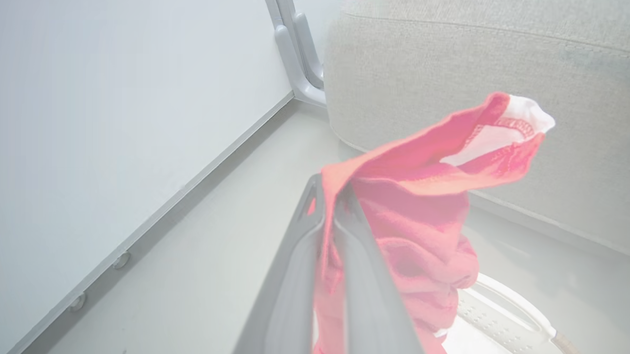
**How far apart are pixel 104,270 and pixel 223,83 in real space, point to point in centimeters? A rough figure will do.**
47

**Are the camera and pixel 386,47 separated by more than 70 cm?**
no

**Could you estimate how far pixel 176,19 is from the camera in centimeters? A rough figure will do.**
45

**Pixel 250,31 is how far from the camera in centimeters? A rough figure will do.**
57

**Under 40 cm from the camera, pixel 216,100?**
no

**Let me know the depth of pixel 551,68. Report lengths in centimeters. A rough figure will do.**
23

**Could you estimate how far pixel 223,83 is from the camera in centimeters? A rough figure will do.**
57

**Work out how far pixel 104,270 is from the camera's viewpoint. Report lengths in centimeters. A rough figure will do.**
52

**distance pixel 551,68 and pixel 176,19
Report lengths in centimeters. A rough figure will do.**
54

